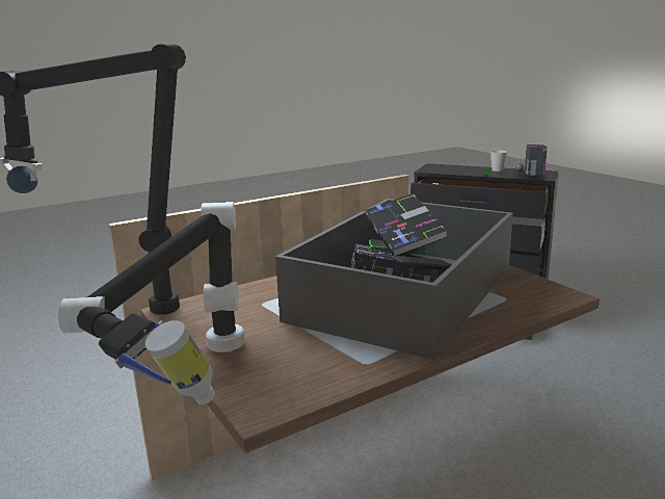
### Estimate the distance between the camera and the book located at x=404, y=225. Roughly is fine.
1.6m.

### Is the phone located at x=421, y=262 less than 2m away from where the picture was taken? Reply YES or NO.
YES.

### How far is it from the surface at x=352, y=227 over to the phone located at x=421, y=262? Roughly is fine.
0.3m.

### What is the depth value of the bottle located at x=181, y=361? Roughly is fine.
0.8m.

